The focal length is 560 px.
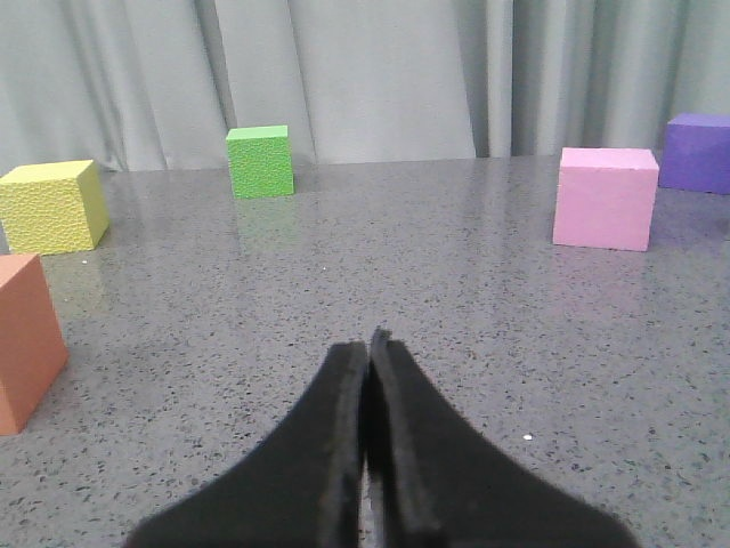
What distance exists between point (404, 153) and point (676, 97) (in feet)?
1.119

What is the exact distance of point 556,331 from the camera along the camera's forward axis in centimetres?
30.4

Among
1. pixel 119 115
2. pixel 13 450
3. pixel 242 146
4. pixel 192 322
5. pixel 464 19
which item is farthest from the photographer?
pixel 119 115

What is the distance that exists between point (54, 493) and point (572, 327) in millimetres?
254

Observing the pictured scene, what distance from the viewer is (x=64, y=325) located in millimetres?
337

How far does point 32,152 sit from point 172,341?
506 millimetres

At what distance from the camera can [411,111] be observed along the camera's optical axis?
2.192ft

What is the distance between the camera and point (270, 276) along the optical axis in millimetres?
387

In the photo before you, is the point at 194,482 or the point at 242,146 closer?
the point at 194,482

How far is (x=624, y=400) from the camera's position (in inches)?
9.78

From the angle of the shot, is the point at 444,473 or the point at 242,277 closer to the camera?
the point at 444,473

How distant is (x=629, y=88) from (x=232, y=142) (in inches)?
18.11

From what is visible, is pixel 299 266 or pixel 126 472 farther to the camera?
pixel 299 266

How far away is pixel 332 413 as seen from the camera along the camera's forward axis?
82 millimetres

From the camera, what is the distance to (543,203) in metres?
0.507

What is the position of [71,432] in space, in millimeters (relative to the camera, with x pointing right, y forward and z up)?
(-129, 247, -80)

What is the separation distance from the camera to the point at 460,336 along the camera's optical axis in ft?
0.999

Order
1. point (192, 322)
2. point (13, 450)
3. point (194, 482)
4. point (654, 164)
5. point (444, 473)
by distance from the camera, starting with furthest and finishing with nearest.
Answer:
point (654, 164)
point (192, 322)
point (13, 450)
point (194, 482)
point (444, 473)

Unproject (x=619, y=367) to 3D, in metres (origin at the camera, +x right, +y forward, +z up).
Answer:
(0.123, 0.272, -0.057)

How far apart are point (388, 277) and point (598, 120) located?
0.467 m

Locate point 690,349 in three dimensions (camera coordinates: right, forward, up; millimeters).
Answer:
(162, 282, -51)

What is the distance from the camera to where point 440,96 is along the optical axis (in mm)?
659

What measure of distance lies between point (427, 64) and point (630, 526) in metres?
0.551
